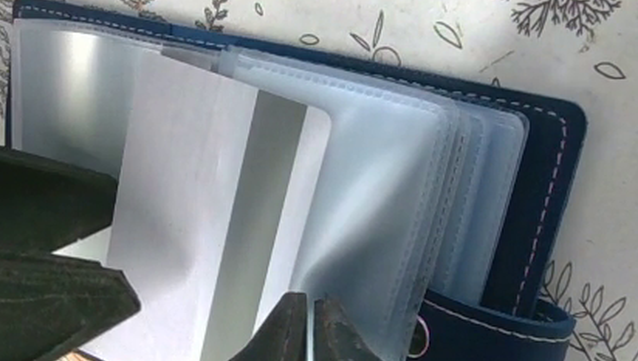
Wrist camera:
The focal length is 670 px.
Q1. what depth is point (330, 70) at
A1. About 14.8 centimeters.

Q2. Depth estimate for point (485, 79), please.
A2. About 14.0 centimeters.

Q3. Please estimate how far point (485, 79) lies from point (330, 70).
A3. About 3.3 centimeters.

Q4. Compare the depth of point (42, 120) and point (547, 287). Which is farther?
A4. Point (42, 120).

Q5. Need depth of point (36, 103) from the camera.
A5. About 19.0 centimeters.

